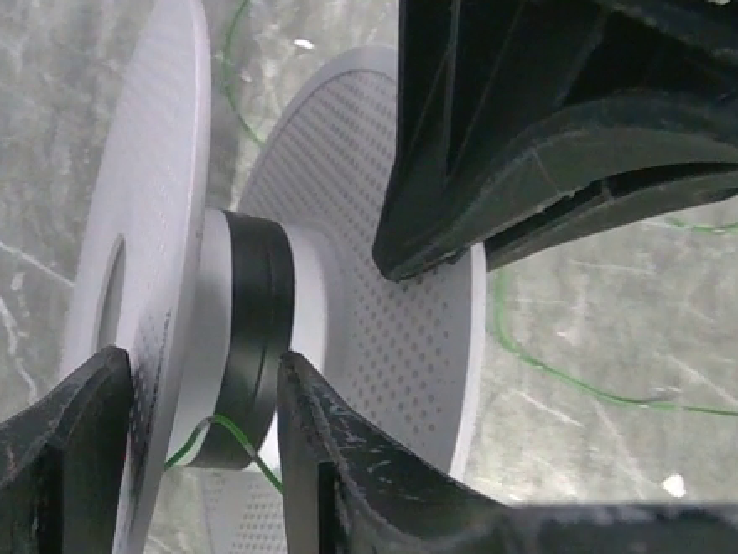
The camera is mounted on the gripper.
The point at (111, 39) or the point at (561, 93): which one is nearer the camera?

The point at (561, 93).

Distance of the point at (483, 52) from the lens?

14 cm.

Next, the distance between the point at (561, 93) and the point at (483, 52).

3 cm.

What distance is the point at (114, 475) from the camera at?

12 cm.

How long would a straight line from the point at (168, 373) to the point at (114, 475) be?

2 cm.

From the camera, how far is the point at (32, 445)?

9 cm.

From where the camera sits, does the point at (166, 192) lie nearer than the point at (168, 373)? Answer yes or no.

No.

